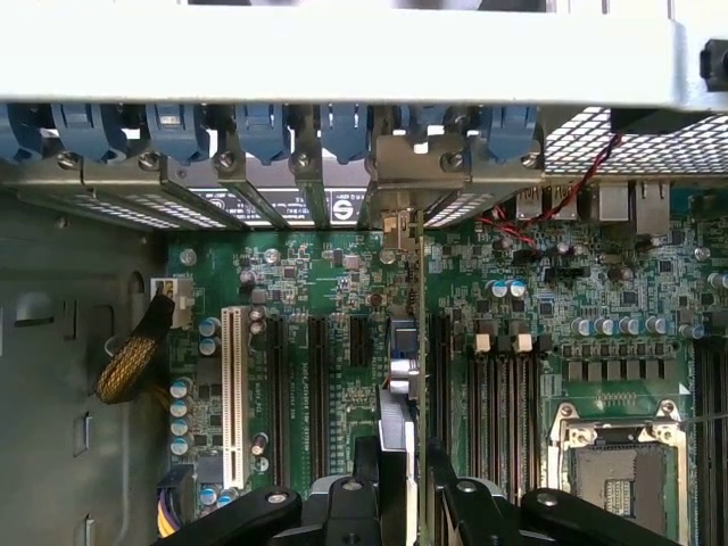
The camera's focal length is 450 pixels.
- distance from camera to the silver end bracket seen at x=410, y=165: 0.12 metres
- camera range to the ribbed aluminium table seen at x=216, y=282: Not in frame
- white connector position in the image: x=237, y=391
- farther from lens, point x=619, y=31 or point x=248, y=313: Point x=248, y=313
